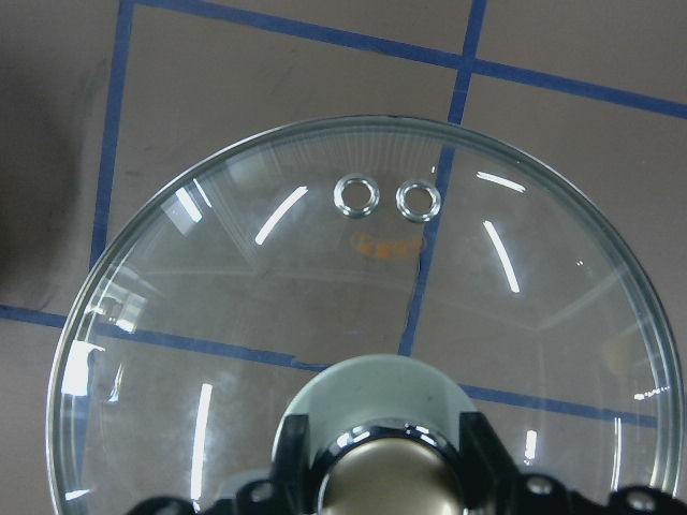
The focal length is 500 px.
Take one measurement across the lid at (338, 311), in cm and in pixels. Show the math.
Physical size ≈ 22.4 cm
Opposite edges: (69, 319), (659, 303)
Apparent size = sqrt((659 - 69)^2 + (319 - 303)^2) = 590 px
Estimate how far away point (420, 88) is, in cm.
34.5
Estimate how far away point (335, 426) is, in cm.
13.9
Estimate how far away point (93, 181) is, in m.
0.35
